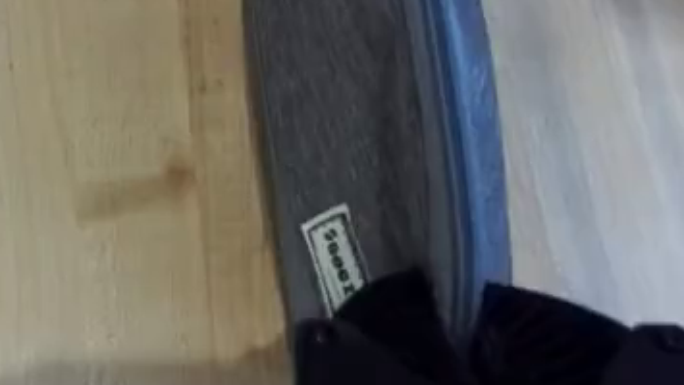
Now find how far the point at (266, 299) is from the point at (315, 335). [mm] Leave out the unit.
126

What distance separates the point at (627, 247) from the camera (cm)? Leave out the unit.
29.6

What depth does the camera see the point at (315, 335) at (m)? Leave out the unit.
0.139

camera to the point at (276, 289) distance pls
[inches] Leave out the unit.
10.4

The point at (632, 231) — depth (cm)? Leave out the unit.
29.9

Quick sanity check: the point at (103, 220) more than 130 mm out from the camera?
Yes.

